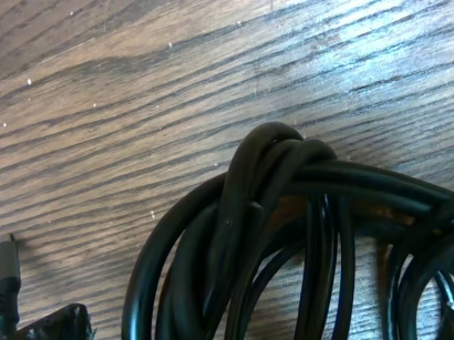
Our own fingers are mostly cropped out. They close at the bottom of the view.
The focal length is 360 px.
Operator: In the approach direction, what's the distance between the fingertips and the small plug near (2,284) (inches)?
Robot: Approx. 1.1 in.
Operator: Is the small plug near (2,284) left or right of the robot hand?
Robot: Left.
